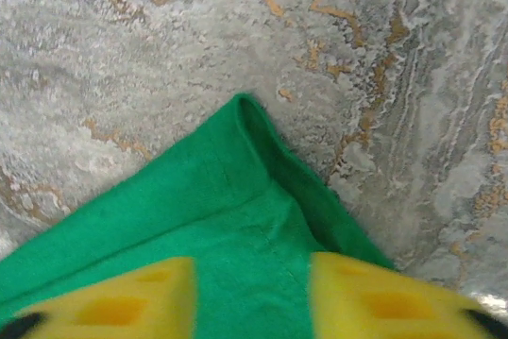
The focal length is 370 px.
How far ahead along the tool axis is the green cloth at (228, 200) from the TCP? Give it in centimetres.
The remaining forward travel before the fingers are even with the green cloth at (228, 200) is 1.6 cm.
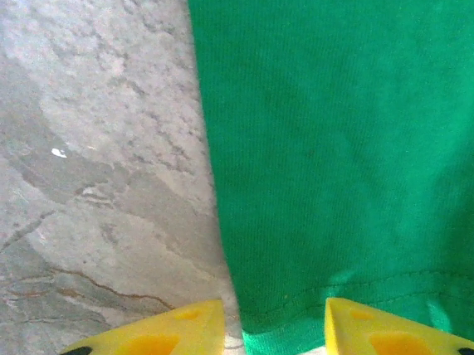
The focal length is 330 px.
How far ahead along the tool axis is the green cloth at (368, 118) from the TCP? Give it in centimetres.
The remaining forward travel before the fingers are even with the green cloth at (368, 118) is 0.8 cm.
